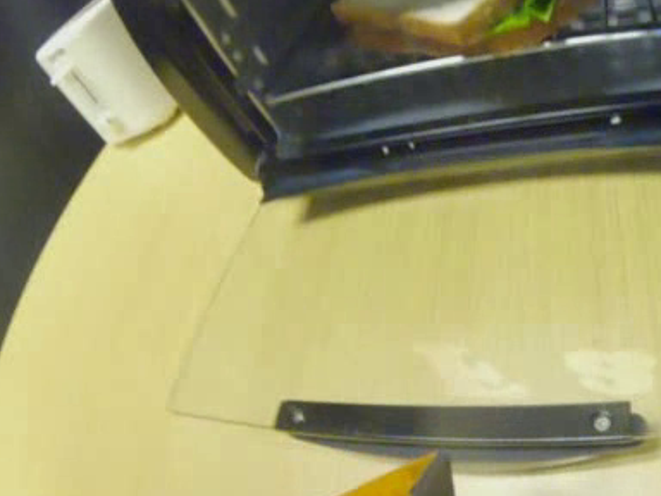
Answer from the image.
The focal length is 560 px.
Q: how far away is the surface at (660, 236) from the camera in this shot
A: 22.7 cm
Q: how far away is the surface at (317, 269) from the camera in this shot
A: 32.0 cm
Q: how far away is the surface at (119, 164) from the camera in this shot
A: 56.1 cm
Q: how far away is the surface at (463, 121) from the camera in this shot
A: 28.7 cm
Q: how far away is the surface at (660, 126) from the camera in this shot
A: 23.3 cm
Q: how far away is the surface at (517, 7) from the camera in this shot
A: 24.4 cm
